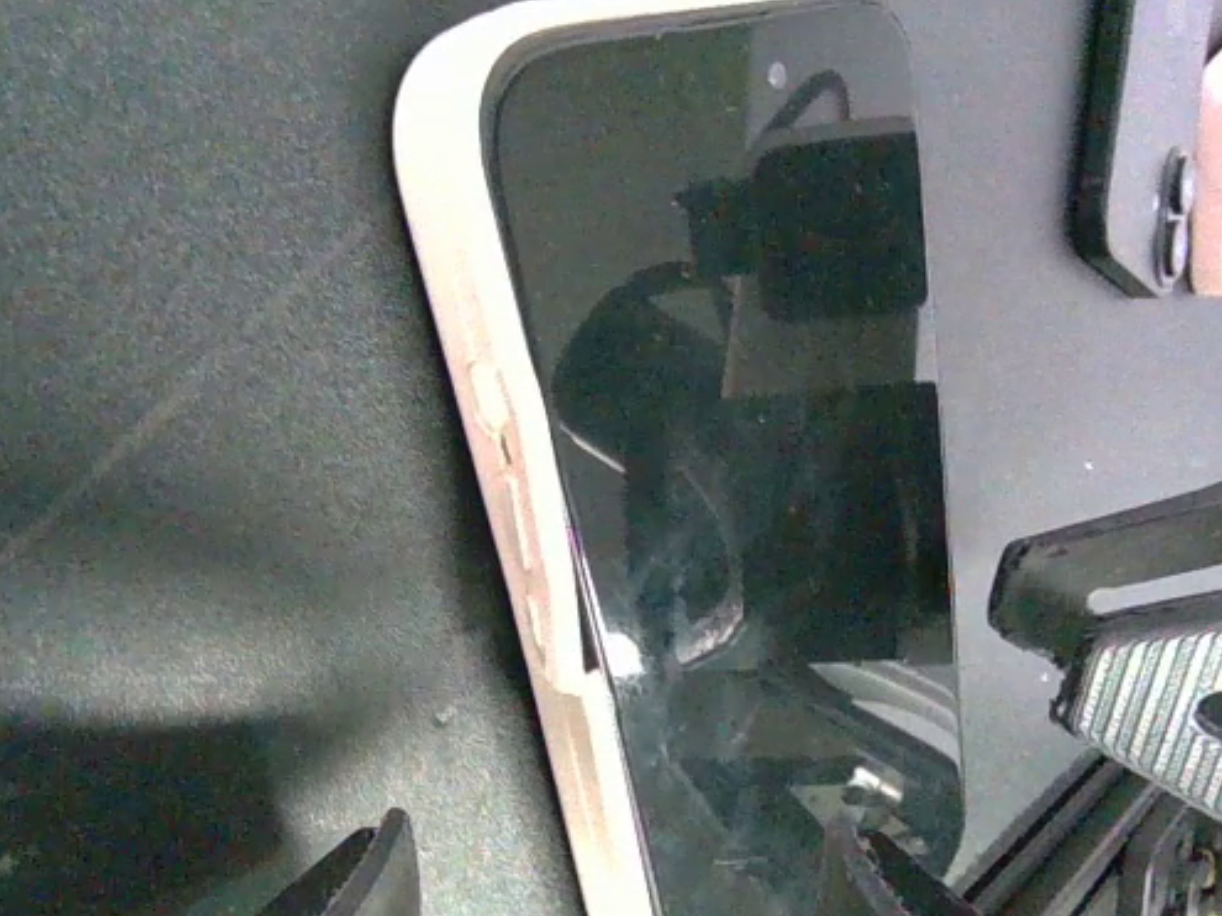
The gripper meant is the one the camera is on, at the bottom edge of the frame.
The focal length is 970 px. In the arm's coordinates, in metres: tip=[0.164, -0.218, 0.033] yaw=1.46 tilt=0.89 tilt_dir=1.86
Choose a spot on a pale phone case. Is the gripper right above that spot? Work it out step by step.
Pale phone case: at (467, 418)
Going straight down, the gripper lands at: (455, 810)
Offset right in the picture: about -0.002 m
Offset up in the picture: about 0.045 m
Picture right, in the arm's axes = (cos(yaw), sin(yaw)) = (cos(1.46), sin(1.46)) = (0.111, 0.994)
Picture up, in the arm's axes = (-sin(yaw), cos(yaw)) = (-0.994, 0.111)
Move = offset right * picture right + offset up * picture up = -0.002 * (0.111, 0.994) + 0.045 * (-0.994, 0.111) = (-0.045, 0.003) m
New position = tip + move = (0.164, -0.218) + (-0.045, 0.003) = (0.119, -0.215) m
Length of the move = sqrt((-0.045)^2 + 0.003^2) = 0.045 m
Lined up (within 0.02 m)? 0.045 >= 0.02, so no
